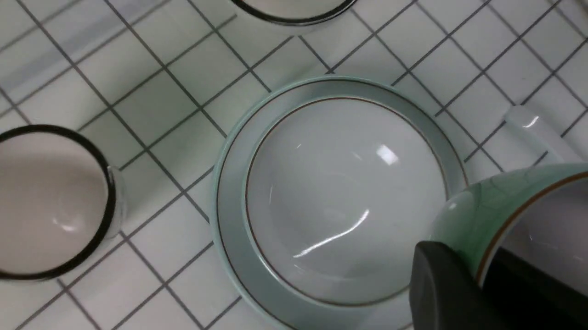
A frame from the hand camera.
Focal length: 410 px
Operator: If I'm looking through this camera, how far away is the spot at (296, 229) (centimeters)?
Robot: 28.9
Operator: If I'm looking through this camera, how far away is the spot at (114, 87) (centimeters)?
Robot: 29.9
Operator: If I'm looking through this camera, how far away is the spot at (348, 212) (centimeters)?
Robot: 29.8
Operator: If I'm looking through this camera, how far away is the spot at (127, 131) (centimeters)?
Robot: 29.4
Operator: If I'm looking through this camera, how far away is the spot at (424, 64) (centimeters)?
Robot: 33.6
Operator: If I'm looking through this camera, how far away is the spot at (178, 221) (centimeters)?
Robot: 28.6
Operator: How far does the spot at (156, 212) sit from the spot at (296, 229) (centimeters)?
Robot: 9.7
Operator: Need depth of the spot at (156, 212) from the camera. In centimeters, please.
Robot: 28.5
